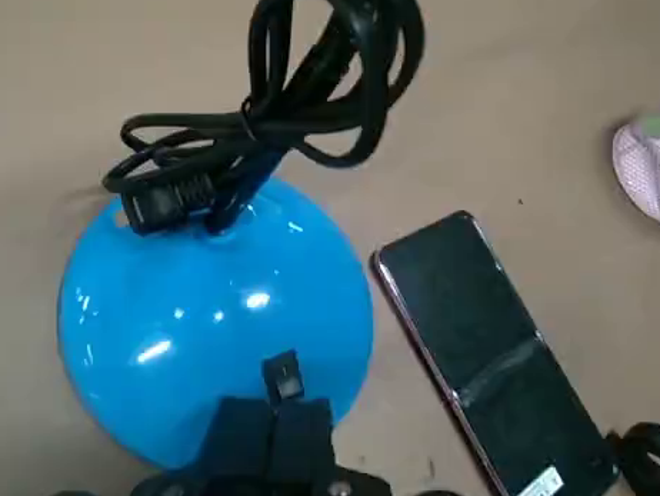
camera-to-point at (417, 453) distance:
265 mm
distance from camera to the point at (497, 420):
281 mm
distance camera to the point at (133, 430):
210 mm
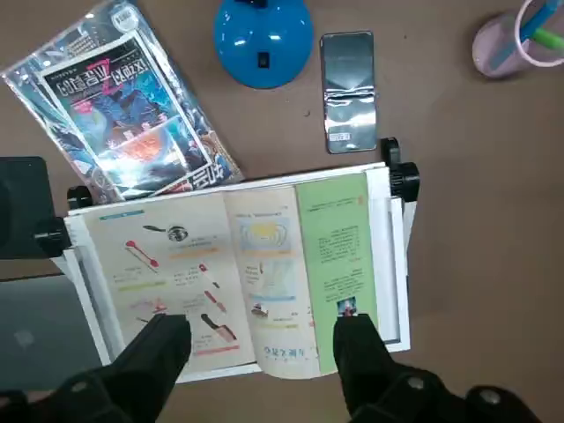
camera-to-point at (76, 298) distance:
562 mm
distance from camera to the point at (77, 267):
420 mm
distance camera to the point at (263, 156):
522 mm
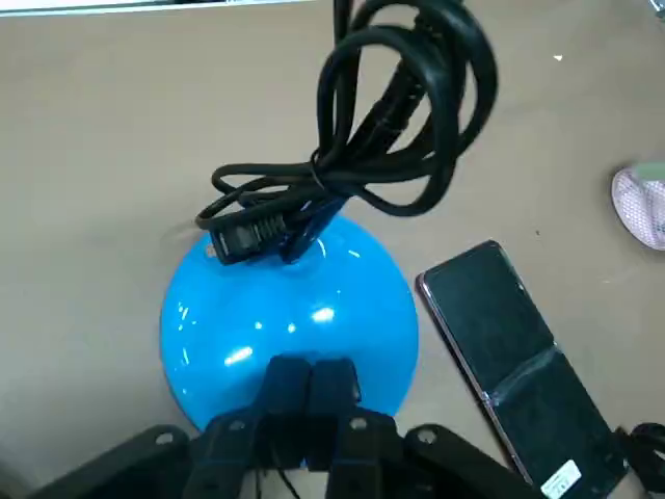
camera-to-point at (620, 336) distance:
299 mm
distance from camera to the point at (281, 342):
208 mm
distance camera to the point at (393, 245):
260 mm
